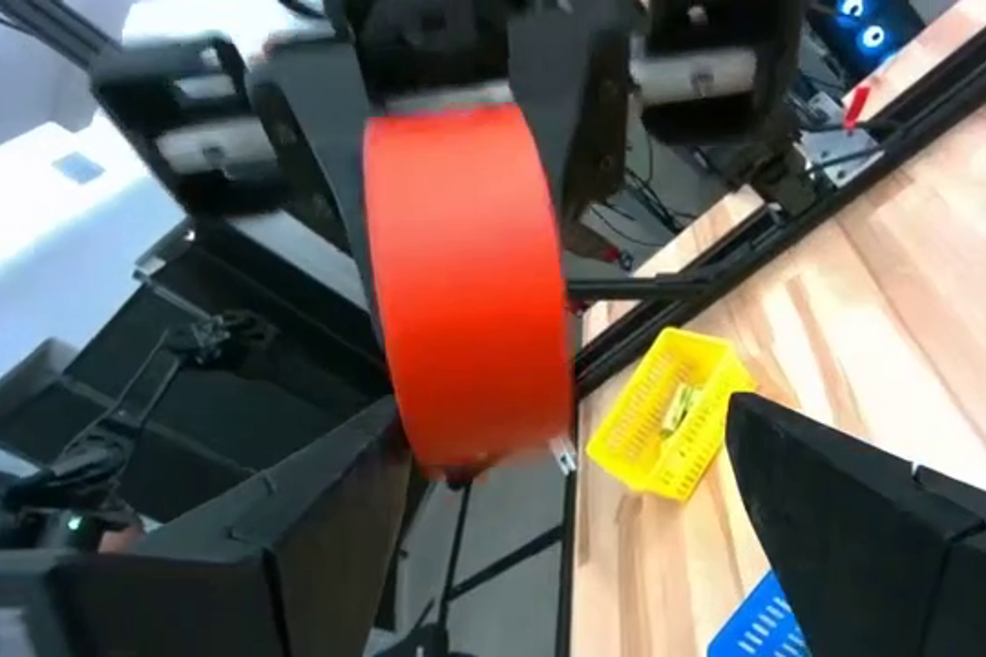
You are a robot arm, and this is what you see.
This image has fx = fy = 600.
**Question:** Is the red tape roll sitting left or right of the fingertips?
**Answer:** The answer is left.

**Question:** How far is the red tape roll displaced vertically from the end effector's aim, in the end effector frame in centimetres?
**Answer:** Looks like 3.9 cm up.

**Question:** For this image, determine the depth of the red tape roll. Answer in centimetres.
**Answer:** Maybe 8.0 cm.

